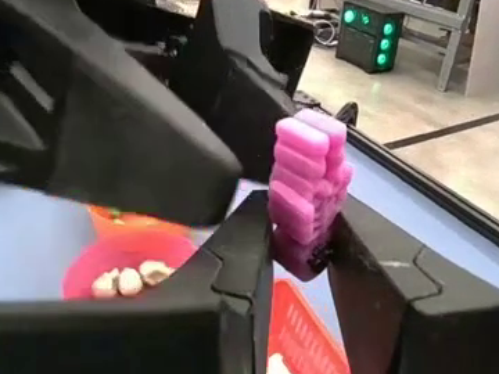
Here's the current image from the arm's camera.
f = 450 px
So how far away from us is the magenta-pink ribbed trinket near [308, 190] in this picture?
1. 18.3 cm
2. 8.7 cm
2.
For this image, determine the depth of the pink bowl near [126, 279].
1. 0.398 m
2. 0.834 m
1.
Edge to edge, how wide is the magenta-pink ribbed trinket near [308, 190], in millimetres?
16 mm
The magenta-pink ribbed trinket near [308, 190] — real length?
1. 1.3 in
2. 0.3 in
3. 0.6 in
1.
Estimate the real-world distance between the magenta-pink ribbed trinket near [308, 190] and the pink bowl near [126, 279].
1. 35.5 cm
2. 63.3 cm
1.
